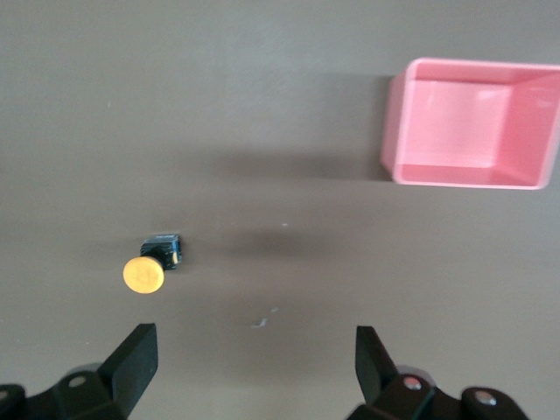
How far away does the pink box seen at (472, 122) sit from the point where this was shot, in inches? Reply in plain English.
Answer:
In camera coordinates, the pink box seen at (472, 122) has a depth of 14.5 inches.
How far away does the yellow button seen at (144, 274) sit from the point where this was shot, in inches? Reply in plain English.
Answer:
In camera coordinates, the yellow button seen at (144, 274) has a depth of 12.7 inches.
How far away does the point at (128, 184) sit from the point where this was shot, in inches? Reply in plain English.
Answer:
In camera coordinates, the point at (128, 184) has a depth of 14.9 inches.
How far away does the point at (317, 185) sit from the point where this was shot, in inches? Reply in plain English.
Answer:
In camera coordinates, the point at (317, 185) has a depth of 15.1 inches.
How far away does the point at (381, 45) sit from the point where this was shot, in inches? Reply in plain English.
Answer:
In camera coordinates, the point at (381, 45) has a depth of 13.7 inches.
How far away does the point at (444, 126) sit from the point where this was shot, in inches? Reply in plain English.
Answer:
In camera coordinates, the point at (444, 126) has a depth of 14.5 inches.
